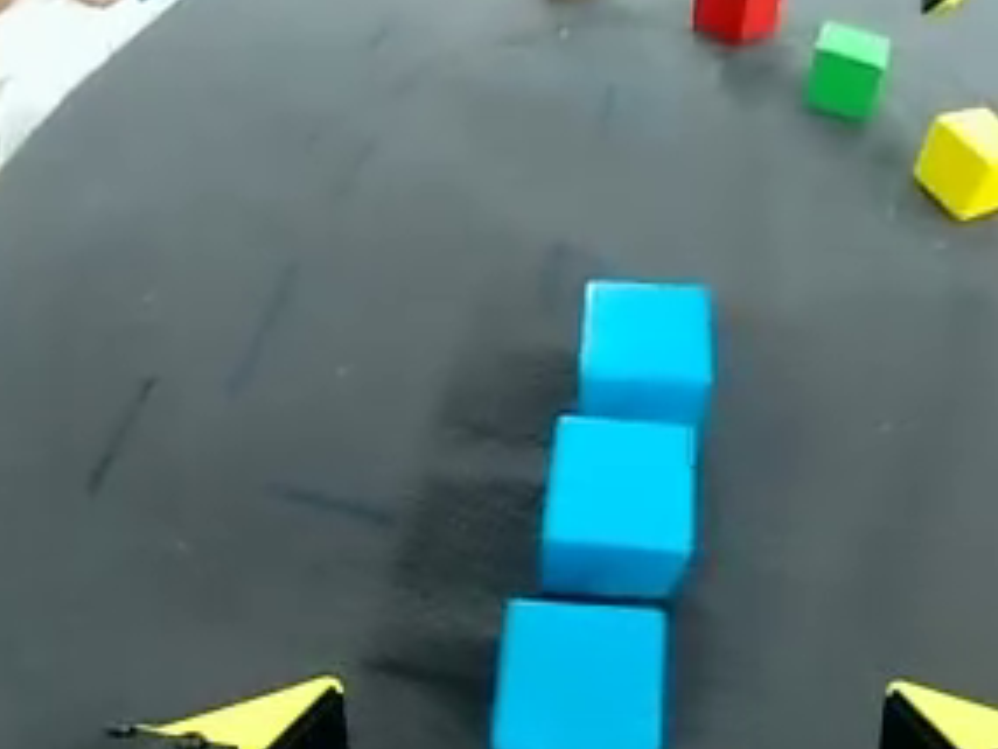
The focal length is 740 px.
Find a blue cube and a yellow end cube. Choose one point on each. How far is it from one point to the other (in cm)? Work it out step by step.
Blue cube: at (583, 663), depth ≈ 13.2 cm
Yellow end cube: at (978, 162), depth ≈ 23.1 cm
Gap in the image plane ≈ 19.6 cm
Depth gap = 23.1 - 13.2 = 9.9 cm
Straight-line distance = √(gap in the image plane² + depth gap²) = √(19.6² + 9.9²) = 22.0 cm
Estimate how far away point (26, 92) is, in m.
0.748
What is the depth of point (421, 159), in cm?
25.4
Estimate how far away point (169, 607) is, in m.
0.160
